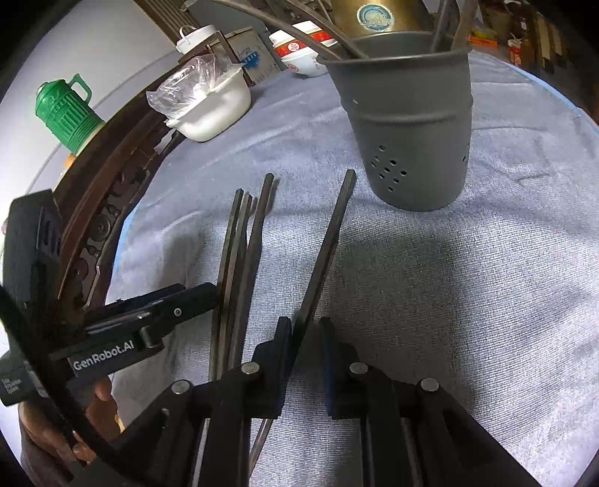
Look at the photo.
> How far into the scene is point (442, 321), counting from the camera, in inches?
4.0 in or so.
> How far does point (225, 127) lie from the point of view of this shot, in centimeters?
35.5 cm or so.
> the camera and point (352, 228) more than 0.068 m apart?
Yes.
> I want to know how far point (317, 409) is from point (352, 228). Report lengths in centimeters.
I'd say 11.4 cm.
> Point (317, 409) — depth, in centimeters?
The camera is 10.9 cm from point (317, 409).
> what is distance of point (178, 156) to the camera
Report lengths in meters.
Roughly 0.418 m from the viewpoint.
